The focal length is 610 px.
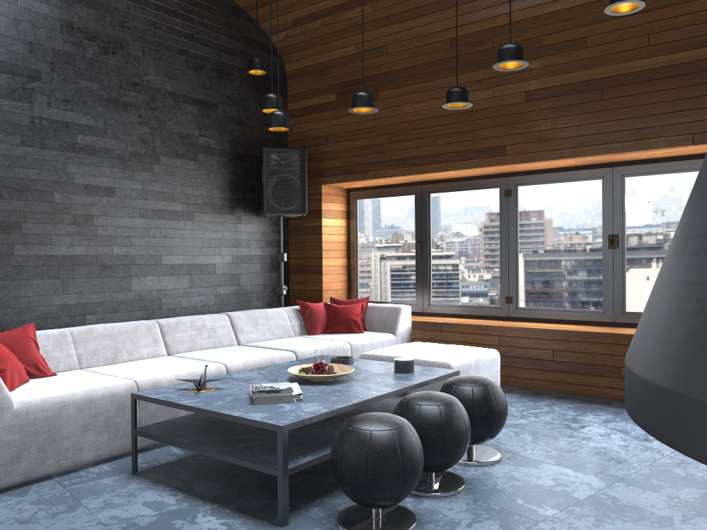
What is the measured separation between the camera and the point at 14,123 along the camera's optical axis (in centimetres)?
464

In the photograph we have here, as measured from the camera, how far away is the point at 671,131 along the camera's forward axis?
4613mm

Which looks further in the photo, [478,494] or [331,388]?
[331,388]

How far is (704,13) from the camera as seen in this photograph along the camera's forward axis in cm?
447

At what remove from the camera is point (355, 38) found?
631cm

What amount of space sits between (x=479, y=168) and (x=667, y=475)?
315cm

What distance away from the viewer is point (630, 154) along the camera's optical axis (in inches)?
192

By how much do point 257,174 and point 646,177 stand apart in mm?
3814

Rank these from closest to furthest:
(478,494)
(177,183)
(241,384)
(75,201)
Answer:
(478,494) < (241,384) < (75,201) < (177,183)

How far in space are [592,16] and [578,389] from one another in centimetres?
305

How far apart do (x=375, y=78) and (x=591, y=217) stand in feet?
8.32

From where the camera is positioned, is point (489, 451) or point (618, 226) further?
point (618, 226)

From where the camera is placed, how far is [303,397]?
123 inches

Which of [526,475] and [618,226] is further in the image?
[618,226]

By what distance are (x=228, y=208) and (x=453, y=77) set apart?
258 cm

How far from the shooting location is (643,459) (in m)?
3.43

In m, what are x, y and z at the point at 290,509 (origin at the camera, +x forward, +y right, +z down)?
(2.78, -0.29, 1.12)

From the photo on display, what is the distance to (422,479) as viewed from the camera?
3092mm

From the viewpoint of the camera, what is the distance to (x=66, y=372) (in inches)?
152

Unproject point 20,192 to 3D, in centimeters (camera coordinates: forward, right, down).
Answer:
(467, -254, -55)

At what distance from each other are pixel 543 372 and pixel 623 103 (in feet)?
7.50

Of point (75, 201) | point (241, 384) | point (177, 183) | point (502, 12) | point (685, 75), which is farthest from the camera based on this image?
point (177, 183)

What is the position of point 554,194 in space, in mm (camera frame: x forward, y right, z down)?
(5632, 1845, -639)
